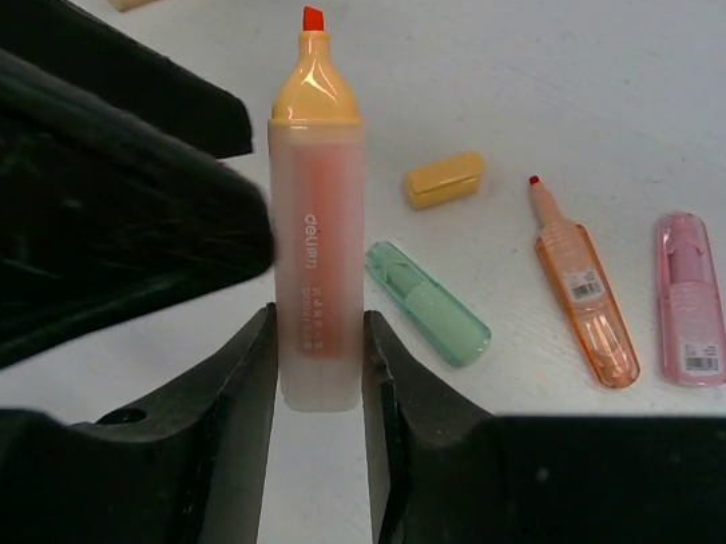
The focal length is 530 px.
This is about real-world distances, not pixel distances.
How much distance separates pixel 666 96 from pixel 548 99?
6.1cm

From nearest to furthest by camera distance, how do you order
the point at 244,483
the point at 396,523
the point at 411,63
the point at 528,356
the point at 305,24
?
the point at 396,523 < the point at 244,483 < the point at 305,24 < the point at 528,356 < the point at 411,63

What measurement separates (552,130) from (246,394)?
268 mm

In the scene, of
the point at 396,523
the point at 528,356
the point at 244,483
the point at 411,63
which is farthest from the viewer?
the point at 411,63

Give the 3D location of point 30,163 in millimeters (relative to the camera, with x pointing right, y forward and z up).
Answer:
(-39, 59, 13)

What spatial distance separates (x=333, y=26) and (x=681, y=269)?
262 millimetres

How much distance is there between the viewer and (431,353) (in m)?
0.292

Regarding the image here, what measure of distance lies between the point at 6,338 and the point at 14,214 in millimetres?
16

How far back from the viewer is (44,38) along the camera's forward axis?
123 mm

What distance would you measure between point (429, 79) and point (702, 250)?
0.180 m

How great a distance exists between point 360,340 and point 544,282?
6.87 inches

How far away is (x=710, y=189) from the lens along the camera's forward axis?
0.274 m

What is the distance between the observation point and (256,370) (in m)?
0.103

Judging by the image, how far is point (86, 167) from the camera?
61mm

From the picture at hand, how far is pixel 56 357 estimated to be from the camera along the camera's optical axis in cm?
35.5

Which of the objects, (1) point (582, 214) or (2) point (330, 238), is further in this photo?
(1) point (582, 214)

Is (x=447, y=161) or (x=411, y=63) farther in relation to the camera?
(x=411, y=63)

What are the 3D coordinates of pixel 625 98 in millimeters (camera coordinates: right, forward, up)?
(147, 296, 98)

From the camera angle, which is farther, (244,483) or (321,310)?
(321,310)

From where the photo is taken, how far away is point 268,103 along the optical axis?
1.170 feet

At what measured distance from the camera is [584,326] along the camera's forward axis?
26.5cm

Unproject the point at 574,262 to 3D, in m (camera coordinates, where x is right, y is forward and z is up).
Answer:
(0.108, 0.270, 0.005)

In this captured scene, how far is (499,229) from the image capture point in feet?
0.975
